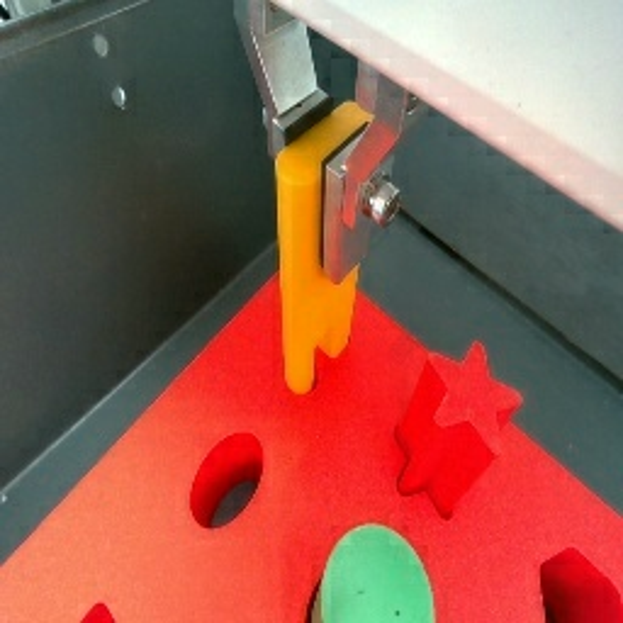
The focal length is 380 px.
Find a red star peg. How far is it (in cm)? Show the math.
Location: (448, 434)
Edge pixels: (409, 407), (500, 447)
Size in the image = √((500 − 409)² + (447 − 407)²) = 99 px
Real size ≈ 3.8 cm
Depth = focal length × real size / size in the image = 380 × 3.8 / 99 = 14.6 cm
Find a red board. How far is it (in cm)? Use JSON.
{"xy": [127, 539], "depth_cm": 15.6}
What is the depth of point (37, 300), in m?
0.20
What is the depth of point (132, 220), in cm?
22.3
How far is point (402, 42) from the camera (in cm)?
7.5
